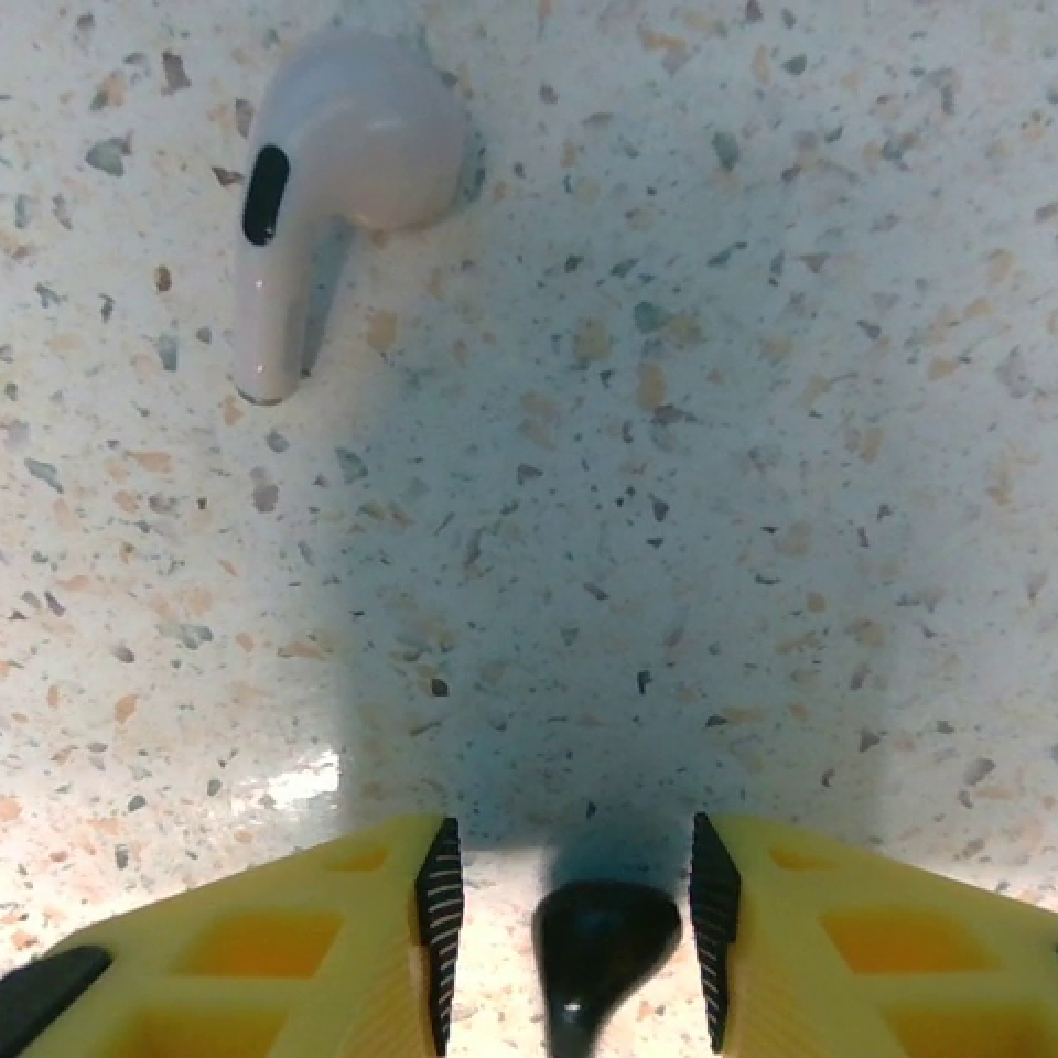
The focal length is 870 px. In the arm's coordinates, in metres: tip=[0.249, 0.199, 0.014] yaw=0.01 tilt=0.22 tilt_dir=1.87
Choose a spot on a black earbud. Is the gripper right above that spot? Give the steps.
Black earbud: at (594, 953)
Spot straight below the gripper: (578, 833)
Gap right in the picture ≈ 0.002 m
Gap up in the picture ≈ -0.008 m
Picture right, in the arm's axes = (cos(yaw), sin(yaw)) = (cos(0.01), sin(0.01)) = (1.000, 0.010)
Picture up, in the arm's axes = (-sin(yaw), cos(yaw)) = (-0.010, 1.000)
Move = gap right · picture right + gap up · picture up = 0.002 · (1.000, 0.010) + (-0.008) · (-0.010, 1.000) = (0.002, -0.008) m
New position = tip + move = (0.249, 0.199) + (0.002, -0.008) = (0.251, 0.191) m
Length of the move = √(0.002² + (-0.008)²) = 0.008 m
Lined up (within 0.02 m)? 0.008 < 0.02, so yes
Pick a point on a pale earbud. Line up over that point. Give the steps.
Pale earbud: at (327, 168)
Spot straight below the gripper: (578, 833)
Gap right in the picture ≈ -0.019 m
Gap up in the picture ≈ 0.068 m
Picture right, in the arm's axes = (cos(yaw), sin(yaw)) = (cos(0.01), sin(0.01)) = (1.000, 0.010)
Picture up, in the arm's axes = (-sin(yaw), cos(yaw)) = (-0.010, 1.000)
Move = gap right · picture right + gap up · picture up = -0.019 · (1.000, 0.010) + 0.068 · (-0.010, 1.000) = (-0.020, 0.068) m
New position = tip + move = (0.249, 0.199) + (-0.020, 0.068) = (0.229, 0.267) m
Length of the move = √((-0.020)² + 0.068²) = 0.071 m
Lined up before the move (within 0.02 m)? 0.071 ≥ 0.02, so no
